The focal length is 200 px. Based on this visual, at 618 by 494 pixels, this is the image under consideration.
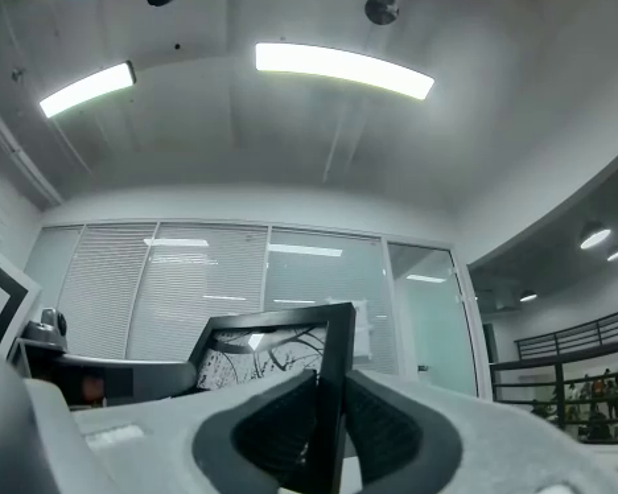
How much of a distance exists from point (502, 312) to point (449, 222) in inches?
163.50

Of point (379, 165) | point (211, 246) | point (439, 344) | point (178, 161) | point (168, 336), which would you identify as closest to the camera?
point (168, 336)

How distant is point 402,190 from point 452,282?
1.33 m

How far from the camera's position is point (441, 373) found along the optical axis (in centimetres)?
184.8

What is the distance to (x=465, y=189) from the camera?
215.6 cm

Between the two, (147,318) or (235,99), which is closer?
(147,318)

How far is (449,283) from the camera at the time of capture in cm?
202.5

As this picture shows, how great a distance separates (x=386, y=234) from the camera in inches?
81.17

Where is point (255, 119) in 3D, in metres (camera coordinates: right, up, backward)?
(-0.654, 1.544, -2.239)

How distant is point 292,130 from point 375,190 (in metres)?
1.26

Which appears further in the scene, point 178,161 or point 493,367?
point 178,161

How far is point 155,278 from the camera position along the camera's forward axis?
1557 mm

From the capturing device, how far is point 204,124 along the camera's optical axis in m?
2.29

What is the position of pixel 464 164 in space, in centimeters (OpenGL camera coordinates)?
(200.3, 115.6, -215.2)

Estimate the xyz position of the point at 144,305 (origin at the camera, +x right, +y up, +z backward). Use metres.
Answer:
(-1.423, -0.457, -1.422)

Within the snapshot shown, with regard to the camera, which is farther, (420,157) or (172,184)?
(420,157)

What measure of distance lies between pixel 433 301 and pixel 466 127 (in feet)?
7.65

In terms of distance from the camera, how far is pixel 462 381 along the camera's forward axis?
1.53m

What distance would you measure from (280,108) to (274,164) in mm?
653

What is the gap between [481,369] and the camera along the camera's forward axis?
1395 millimetres

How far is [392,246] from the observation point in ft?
6.79

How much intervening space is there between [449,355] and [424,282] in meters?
0.97

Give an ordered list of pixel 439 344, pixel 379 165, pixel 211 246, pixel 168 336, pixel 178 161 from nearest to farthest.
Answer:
pixel 168 336
pixel 211 246
pixel 439 344
pixel 178 161
pixel 379 165
